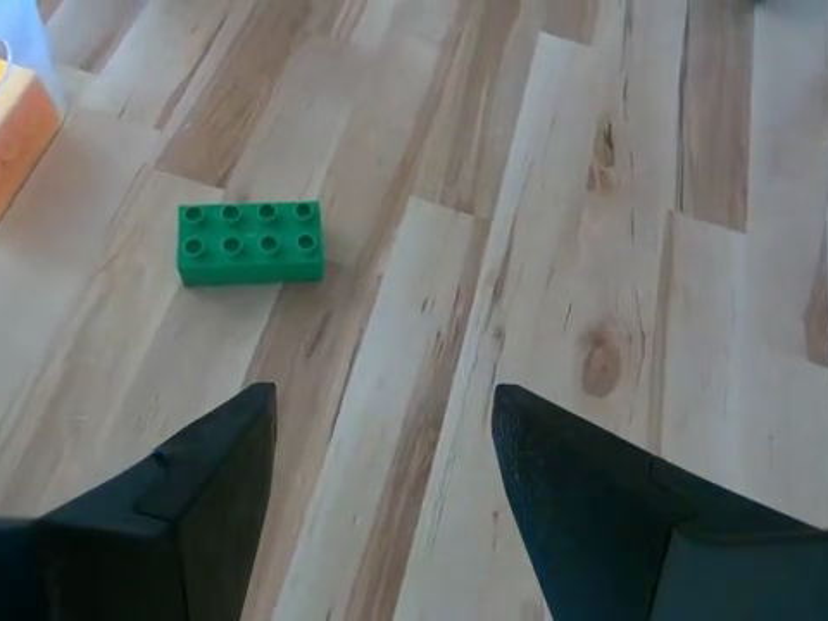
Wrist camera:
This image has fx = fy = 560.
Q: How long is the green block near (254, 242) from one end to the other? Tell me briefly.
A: Best guess, 6 centimeters.
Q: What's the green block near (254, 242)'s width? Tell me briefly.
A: It's about 4 centimeters across.
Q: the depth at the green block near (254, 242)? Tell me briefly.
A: Looks like 25 centimeters.
